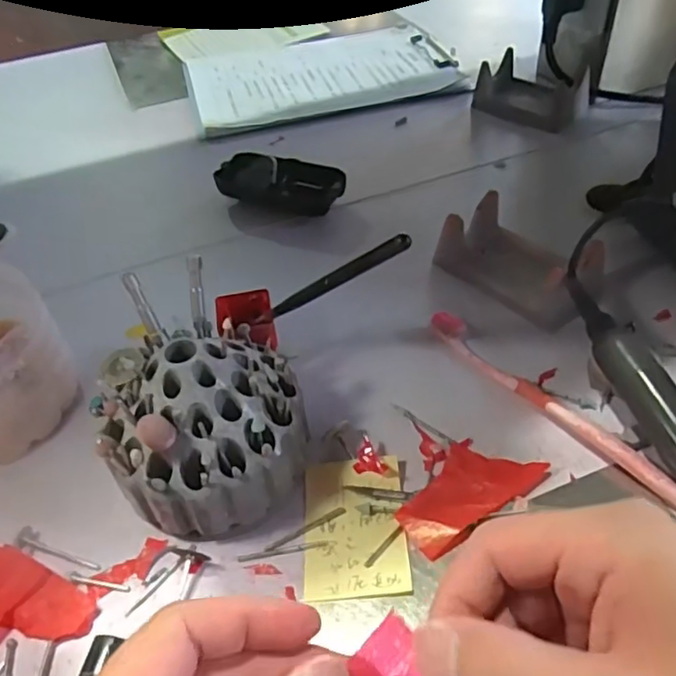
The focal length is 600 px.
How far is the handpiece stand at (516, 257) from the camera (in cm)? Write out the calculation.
Endpoints: (445, 218), (600, 292)
Actual span ≈ 11.8 cm
Span in the image = sqrt((600 - 445)^2 + (292 - 218)^2) = 172 px
Distance from the camera = focal length * actual span / span in the image = 600 * 11.8 / 172 = 41.2 cm
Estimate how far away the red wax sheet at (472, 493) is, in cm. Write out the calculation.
Endpoints: (423, 553), (548, 463)
Actual span ≈ 8.1 cm
Span in the image = sqrt((548 - 423)^2 + (553 - 463)^2) = 154 px
Distance from the camera = focal length * actual span / span in the image = 600 * 8.1 / 154 = 31.6 cm
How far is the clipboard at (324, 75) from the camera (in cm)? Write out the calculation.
Endpoints: (194, 106), (455, 62)
Actual span ≈ 31.4 cm
Span in the image = sqrt((455 - 194)^2 + (106 - 62)^2) = 265 px
Distance from the camera = focal length * actual span / span in the image = 600 * 31.4 / 265 = 71.1 cm
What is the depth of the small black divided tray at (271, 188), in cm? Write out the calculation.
Endpoints: (216, 170), (340, 196)
Actual span ≈ 10.9 cm
Span in the image = sqrt((340 - 216)^2 + (196 - 170)^2) = 127 px
Distance from the camera = focal length * actual span / span in the image = 600 * 10.9 / 127 = 51.5 cm
